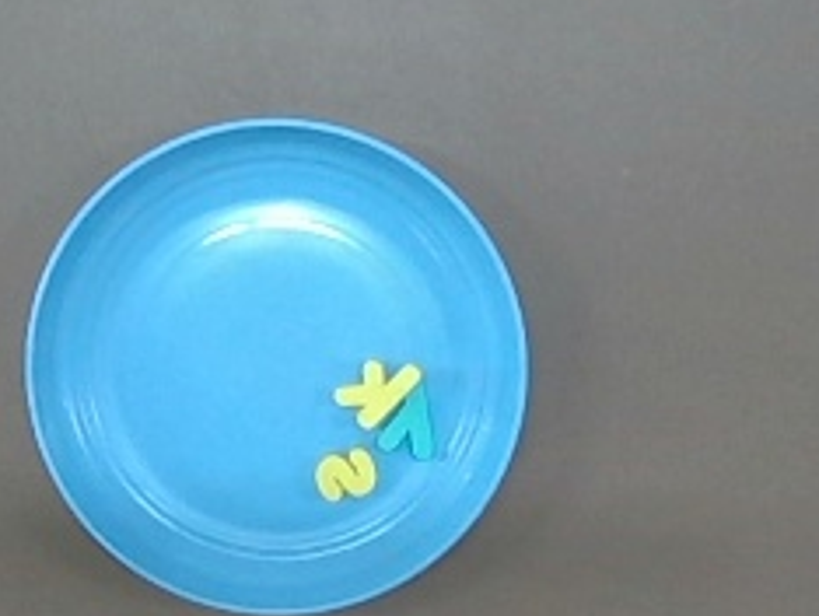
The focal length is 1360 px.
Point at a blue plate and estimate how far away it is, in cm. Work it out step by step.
Position in the image: (232, 281)
Endpoints: (26, 367), (526, 367)
Span in pixels = 526 - 26 = 500 px
Real span ≈ 19.6 cm
Depth = focal length * real span / span in pixels = 1360 * 19.6 / 500 = 53.3 cm
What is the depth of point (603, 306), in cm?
55.6
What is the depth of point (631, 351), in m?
0.558
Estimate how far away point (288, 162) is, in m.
0.537
